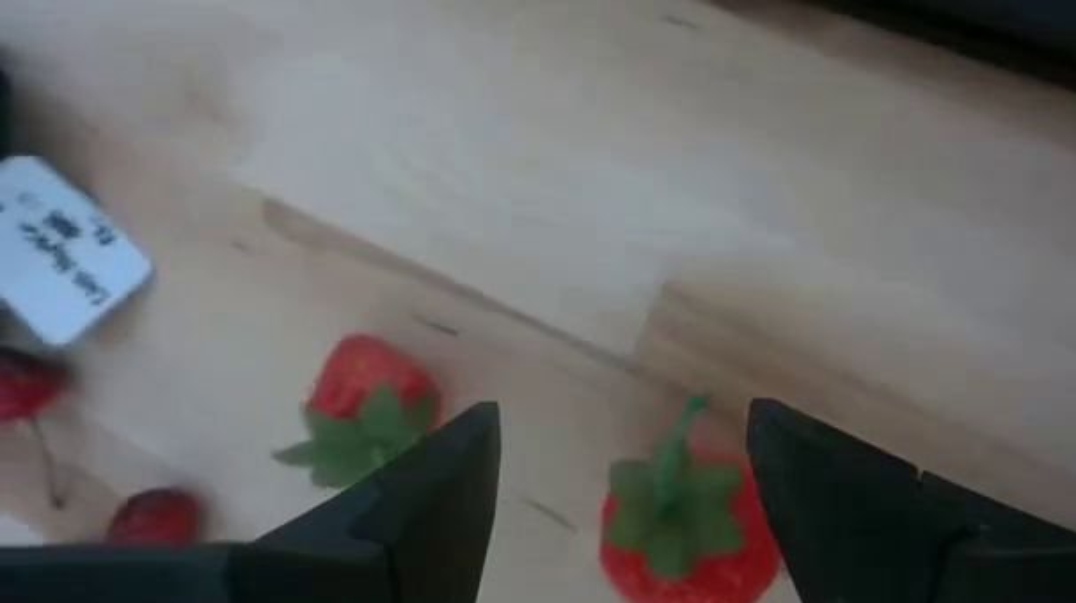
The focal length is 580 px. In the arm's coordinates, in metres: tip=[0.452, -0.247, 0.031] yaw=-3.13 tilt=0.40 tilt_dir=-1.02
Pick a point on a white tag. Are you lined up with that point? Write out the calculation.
White tag: at (73, 265)
Going straight down, the gripper lands at: (643, 391)
Gap right in the image: about -0.168 m
Gap up in the image: about 0.034 m
Image right, in the arm's axes = (cos(yaw), sin(yaw)) = (cos(-3.13), sin(-3.13)) = (-1.000, -0.012)
Image up, in the arm's axes = (-sin(yaw), cos(yaw)) = (0.012, -1.000)
Move = gap right * image right + gap up * image up = -0.168 * (-1.000, -0.012) + 0.034 * (0.012, -1.000) = (0.168, -0.032) m
New position = tip + move = (0.452, -0.247) + (0.168, -0.032) = (0.620, -0.279) m
Length of the move = sqrt(0.168^2 + (-0.032)^2) = 0.171 m
Lined up (within 0.02 m)? 0.171 >= 0.02, so no
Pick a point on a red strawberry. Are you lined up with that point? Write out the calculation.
Red strawberry: at (155, 520)
Going straight down, the gripper lands at: (643, 391)
Gap right in the image: about -0.134 m
Gap up in the image: about -0.038 m
Image right, in the arm's axes = (cos(yaw), sin(yaw)) = (cos(-3.13), sin(-3.13)) = (-1.000, -0.012)
Image up, in the arm's axes = (-sin(yaw), cos(yaw)) = (0.012, -1.000)
Move = gap right * image right + gap up * image up = -0.134 * (-1.000, -0.012) + (-0.038) * (0.012, -1.000) = (0.134, 0.040) m
New position = tip + move = (0.452, -0.247) + (0.134, 0.040) = (0.586, -0.207) m
Length of the move = sqrt(0.134^2 + 0.040^2) = 0.140 m
Lined up (within 0.02 m)? 0.140 >= 0.02, so no
